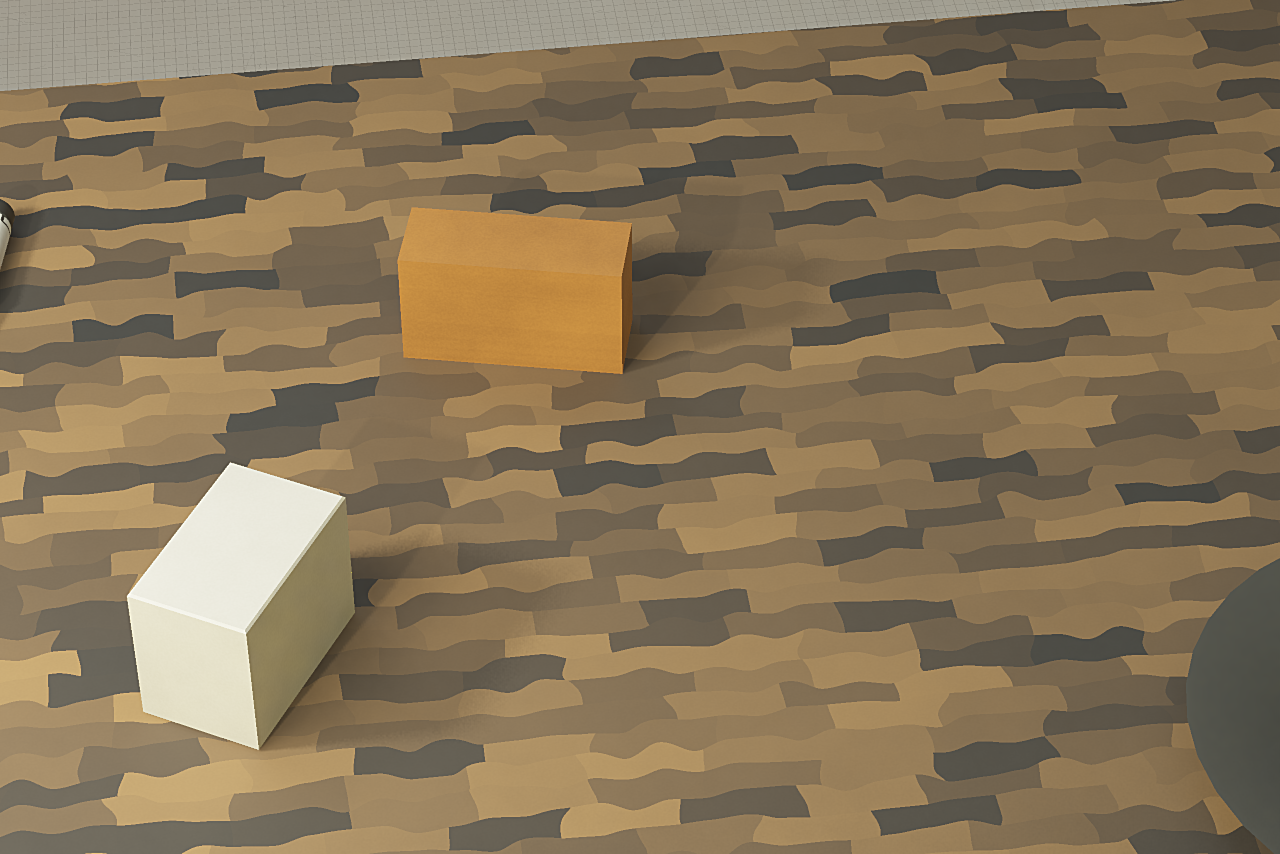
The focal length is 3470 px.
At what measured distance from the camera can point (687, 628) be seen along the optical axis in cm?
116.8

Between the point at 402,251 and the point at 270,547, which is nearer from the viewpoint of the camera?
the point at 270,547

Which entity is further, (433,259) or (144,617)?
(433,259)

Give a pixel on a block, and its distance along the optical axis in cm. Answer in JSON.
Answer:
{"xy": [516, 290], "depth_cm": 124.5}

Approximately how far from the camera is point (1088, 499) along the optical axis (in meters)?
1.215

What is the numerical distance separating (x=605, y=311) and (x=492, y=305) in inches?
1.62

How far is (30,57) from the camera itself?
257.1 cm

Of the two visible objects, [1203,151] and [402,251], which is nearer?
[402,251]

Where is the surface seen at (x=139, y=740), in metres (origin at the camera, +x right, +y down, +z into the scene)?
(-0.163, 0.102, 1.131)

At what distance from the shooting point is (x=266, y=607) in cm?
110.1

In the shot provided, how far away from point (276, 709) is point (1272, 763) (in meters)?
0.321

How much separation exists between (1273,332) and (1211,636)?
0.178 m

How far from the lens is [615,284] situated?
1.238m

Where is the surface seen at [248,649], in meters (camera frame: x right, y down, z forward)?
(-0.124, 0.070, 1.096)

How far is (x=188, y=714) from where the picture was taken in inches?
44.48

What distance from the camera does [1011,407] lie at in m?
1.252

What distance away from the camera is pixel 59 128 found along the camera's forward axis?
137.8cm

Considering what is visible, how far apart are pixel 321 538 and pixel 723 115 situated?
1.085 feet
